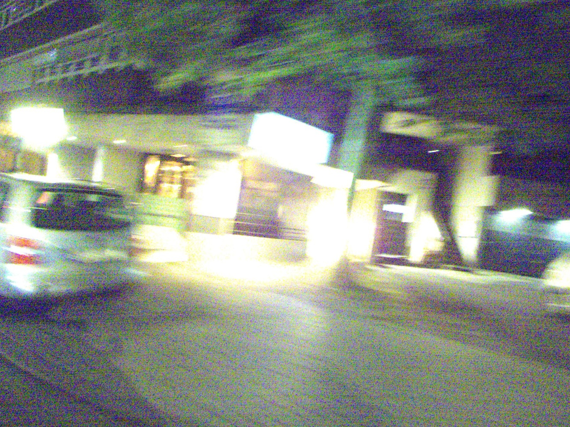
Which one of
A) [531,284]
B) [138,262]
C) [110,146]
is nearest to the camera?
[138,262]

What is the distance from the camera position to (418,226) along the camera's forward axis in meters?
16.3

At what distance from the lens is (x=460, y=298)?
871cm

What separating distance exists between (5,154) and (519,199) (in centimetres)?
2409

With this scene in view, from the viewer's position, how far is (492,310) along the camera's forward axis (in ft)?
25.3

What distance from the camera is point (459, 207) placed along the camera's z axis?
15.9 metres

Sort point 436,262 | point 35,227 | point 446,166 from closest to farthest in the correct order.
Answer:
point 35,227 < point 436,262 < point 446,166

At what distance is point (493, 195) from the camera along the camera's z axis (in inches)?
521

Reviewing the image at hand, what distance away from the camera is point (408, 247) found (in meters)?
15.9

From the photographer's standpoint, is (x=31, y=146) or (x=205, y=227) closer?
(x=205, y=227)

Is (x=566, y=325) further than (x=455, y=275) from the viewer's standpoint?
No

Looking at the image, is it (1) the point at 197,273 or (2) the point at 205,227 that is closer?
(1) the point at 197,273

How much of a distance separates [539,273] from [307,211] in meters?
9.74

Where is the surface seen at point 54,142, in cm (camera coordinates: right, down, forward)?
(-863, -256, 1336)

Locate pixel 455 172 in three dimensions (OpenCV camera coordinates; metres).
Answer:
(8.27, -1.89, 16.95)

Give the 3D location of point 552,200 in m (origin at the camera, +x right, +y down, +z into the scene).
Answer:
(10.06, -0.45, 13.10)

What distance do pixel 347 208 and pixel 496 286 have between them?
23.0ft

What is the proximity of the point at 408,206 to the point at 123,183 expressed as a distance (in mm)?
12332

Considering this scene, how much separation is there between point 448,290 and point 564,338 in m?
3.53

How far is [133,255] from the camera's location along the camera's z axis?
15.5 feet

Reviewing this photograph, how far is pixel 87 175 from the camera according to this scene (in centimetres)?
1471

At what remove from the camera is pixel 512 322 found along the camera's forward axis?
685 centimetres

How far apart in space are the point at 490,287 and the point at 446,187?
27.3 ft
